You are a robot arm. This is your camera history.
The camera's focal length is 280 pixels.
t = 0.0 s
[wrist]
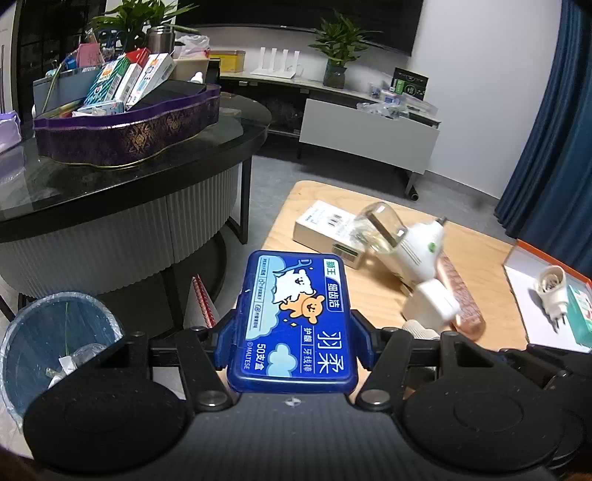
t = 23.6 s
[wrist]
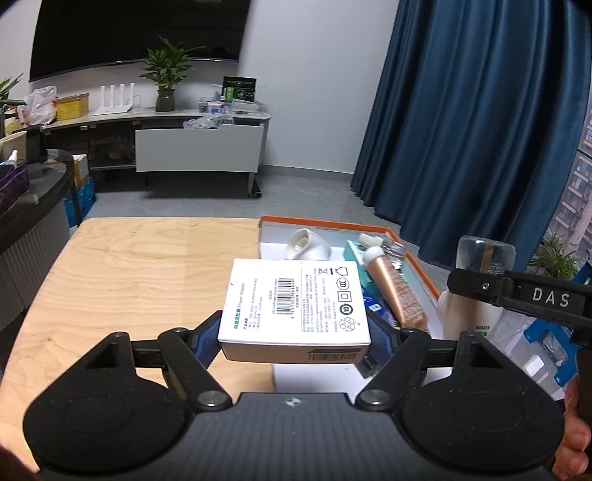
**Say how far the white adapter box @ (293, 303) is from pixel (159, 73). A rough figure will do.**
A string stretched from the white adapter box @ (293, 303) to pixel (159, 73) would measure 1.48 m.

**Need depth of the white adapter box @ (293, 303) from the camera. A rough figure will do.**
The white adapter box @ (293, 303) appears at a camera distance of 0.13 m.

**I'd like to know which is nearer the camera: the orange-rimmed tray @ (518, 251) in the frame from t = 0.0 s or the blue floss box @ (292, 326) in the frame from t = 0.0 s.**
From the camera's viewpoint, the closer of the orange-rimmed tray @ (518, 251) in the frame from t = 0.0 s and the blue floss box @ (292, 326) in the frame from t = 0.0 s is the blue floss box.

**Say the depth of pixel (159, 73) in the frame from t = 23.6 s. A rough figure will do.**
The range from the camera to pixel (159, 73) in the frame from t = 23.6 s is 1.05 m.

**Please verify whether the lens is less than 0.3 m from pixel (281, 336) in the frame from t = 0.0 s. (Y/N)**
Y

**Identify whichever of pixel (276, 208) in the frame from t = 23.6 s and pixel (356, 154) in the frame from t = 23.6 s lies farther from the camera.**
Between pixel (276, 208) in the frame from t = 23.6 s and pixel (356, 154) in the frame from t = 23.6 s, the more distant from the lens is pixel (356, 154) in the frame from t = 23.6 s.

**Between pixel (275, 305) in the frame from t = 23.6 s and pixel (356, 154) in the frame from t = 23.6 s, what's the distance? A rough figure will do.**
Straight-line distance, pixel (275, 305) in the frame from t = 23.6 s to pixel (356, 154) in the frame from t = 23.6 s: 1.95 m.

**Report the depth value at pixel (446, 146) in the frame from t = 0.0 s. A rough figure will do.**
The camera is separated from pixel (446, 146) in the frame from t = 0.0 s by 1.46 m.

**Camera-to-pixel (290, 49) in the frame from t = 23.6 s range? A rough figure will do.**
Looking through the camera, pixel (290, 49) in the frame from t = 23.6 s is about 1.33 m away.

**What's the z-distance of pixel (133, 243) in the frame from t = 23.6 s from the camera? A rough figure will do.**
The image puts pixel (133, 243) in the frame from t = 23.6 s at a depth of 0.38 m.

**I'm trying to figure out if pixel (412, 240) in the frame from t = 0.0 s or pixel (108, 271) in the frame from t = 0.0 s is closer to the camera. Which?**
Of pixel (412, 240) in the frame from t = 0.0 s and pixel (108, 271) in the frame from t = 0.0 s, the camera is closer to pixel (412, 240) in the frame from t = 0.0 s.

